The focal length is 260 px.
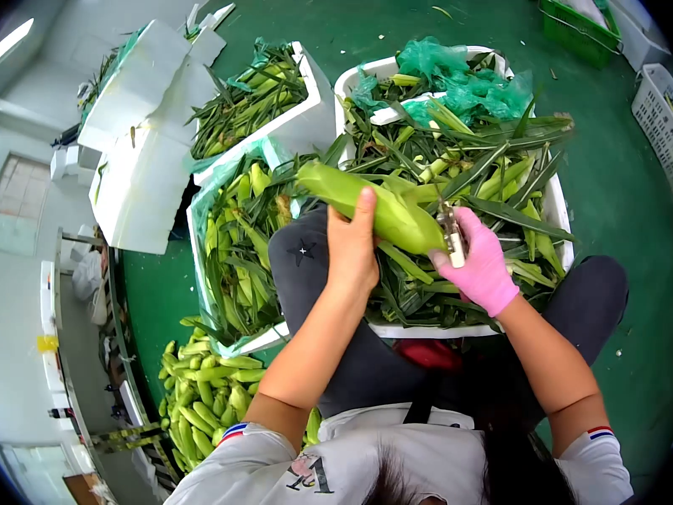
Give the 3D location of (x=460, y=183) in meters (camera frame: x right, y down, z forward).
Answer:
(0.231, -0.126, 0.429)

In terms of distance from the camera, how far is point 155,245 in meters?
1.118

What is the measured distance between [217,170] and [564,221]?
97.1cm

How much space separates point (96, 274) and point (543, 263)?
120.96 inches

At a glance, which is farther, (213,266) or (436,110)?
(213,266)

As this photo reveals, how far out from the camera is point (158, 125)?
2.868ft

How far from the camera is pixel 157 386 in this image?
4.715ft

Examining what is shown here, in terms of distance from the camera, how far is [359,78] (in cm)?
56.2

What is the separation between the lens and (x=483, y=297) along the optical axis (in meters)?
0.273

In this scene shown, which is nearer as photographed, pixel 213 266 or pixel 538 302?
pixel 538 302

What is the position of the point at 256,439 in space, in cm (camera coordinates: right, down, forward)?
(-8.5, 20.3, 21.6)

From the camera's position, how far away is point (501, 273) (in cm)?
26.9

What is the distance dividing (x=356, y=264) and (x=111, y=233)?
1250 mm

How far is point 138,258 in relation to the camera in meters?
1.647

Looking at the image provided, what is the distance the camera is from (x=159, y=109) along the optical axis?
2.753 ft

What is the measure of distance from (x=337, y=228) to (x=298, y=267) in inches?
5.98

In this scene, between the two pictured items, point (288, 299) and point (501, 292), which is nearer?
point (501, 292)

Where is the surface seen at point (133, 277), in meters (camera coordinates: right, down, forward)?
(-1.707, 0.217, 1.680)

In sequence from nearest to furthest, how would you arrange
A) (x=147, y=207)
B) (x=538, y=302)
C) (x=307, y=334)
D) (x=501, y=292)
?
(x=501, y=292) < (x=307, y=334) < (x=538, y=302) < (x=147, y=207)

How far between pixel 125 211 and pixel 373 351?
3.918 ft

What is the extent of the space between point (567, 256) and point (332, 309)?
0.443m

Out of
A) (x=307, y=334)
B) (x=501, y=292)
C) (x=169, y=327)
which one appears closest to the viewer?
(x=501, y=292)

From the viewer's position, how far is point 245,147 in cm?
75.7
